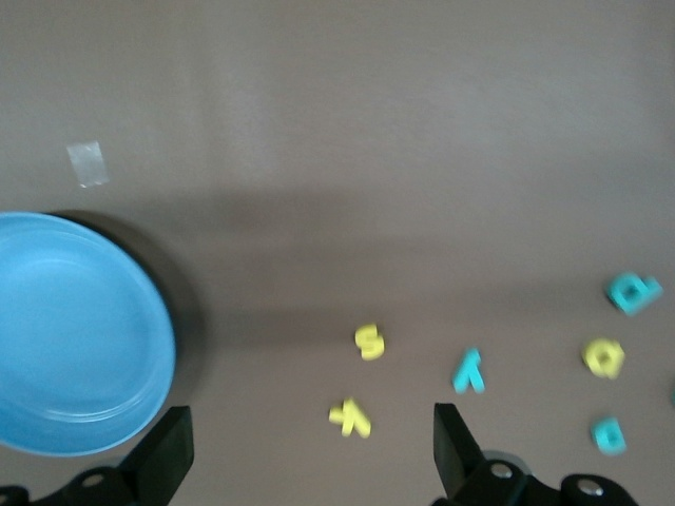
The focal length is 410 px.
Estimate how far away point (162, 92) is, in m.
0.286
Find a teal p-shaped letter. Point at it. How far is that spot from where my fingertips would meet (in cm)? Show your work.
Where the fingertips would meet: pixel (315, 412), depth ≈ 16.4 cm
Teal p-shaped letter: pixel (633, 292), depth ≈ 30.8 cm
Ahead = object depth - fingertip depth = 30.8 - 16.4 = 14.4 cm
Right of the fingertips ≈ 23.3 cm
Down from the fingertips ≈ -3.6 cm
Distance = √(ahead² + right² + down²) = √(14.4² + 23.3² + (-3.6)²) = 27.6 cm
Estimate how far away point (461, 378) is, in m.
0.325
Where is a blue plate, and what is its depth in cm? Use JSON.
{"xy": [74, 332], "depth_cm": 32.5}
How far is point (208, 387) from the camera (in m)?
0.339
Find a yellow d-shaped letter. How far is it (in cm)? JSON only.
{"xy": [603, 357], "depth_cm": 32.2}
